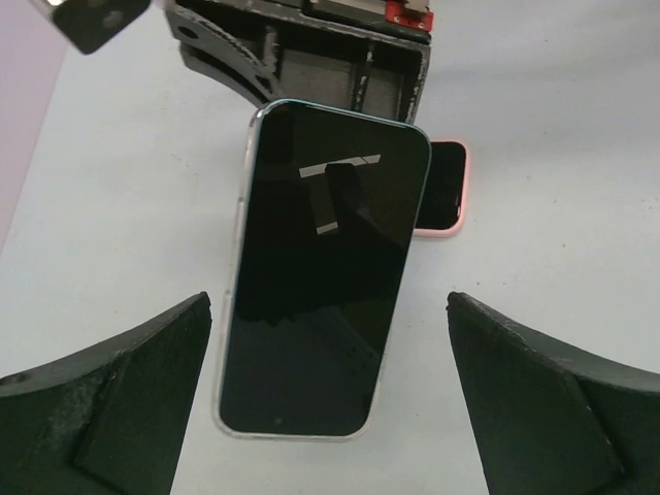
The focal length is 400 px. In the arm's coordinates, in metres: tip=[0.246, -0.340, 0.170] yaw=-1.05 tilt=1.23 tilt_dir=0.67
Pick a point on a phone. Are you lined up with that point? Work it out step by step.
Phone: pixel (328, 203)
Spot straight below the gripper: (350, 308)
Offset right in the image ~ 0.002 m
Offset up in the image ~ 0.036 m
Image right, in the arm's axes = (cos(yaw), sin(yaw)) = (cos(-1.05), sin(-1.05)) = (0.498, -0.867)
Image up, in the arm's axes = (-sin(yaw), cos(yaw)) = (0.867, 0.498)
Move = offset right * image right + offset up * image up = 0.002 * (0.498, -0.867) + 0.036 * (0.867, 0.498) = (0.032, 0.016) m
Target = tip + move = (0.246, -0.340) + (0.032, 0.016) = (0.278, -0.324) m
Length of the move = sqrt(0.032**2 + 0.016**2) = 0.036 m
Lined up (within 0.02 m)? 0.036 >= 0.02, so no
